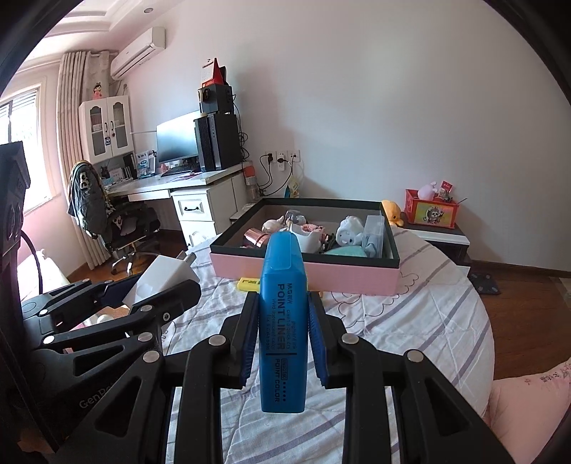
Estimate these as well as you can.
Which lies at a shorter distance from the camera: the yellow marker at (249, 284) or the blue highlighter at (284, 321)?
The blue highlighter.

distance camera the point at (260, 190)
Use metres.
1.59 metres.

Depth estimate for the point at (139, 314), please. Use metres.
0.09 metres.

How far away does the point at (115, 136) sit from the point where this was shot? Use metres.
1.61 metres.

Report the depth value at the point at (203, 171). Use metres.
1.34 metres.

